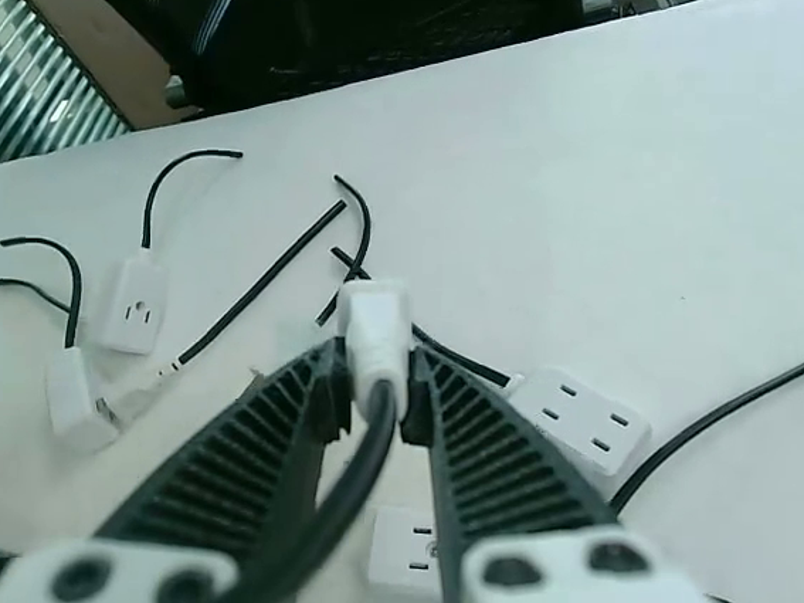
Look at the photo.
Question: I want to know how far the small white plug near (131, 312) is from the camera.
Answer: 33.2 cm

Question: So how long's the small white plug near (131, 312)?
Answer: 5.4 cm

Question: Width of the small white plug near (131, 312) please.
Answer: 3.4 cm

